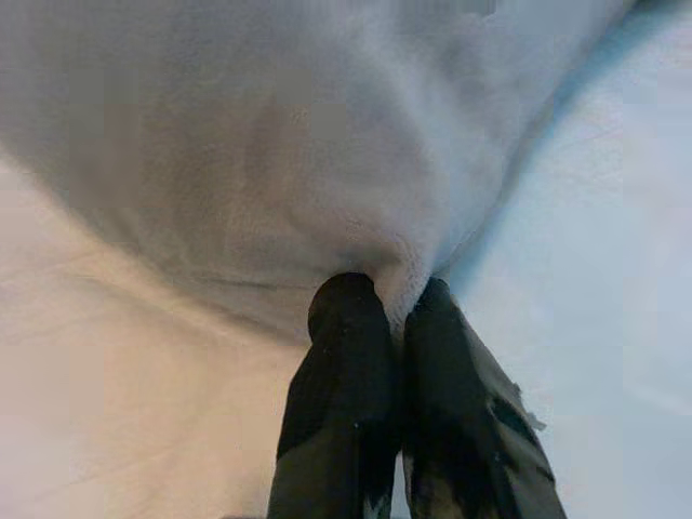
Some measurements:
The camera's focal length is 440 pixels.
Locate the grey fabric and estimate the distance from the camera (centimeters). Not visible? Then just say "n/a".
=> column 323, row 140, 7.9 centimeters
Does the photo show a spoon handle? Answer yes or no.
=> No.
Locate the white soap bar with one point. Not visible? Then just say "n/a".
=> n/a
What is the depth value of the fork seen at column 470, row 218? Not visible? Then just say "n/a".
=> n/a
